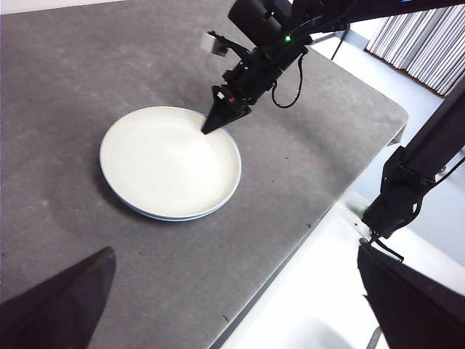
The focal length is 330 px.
Compared with the jaws, the white plate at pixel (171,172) is off to the left.
The forward offset of the white plate from the gripper's fingertips along the gripper's pointing direction is 0.391 m.
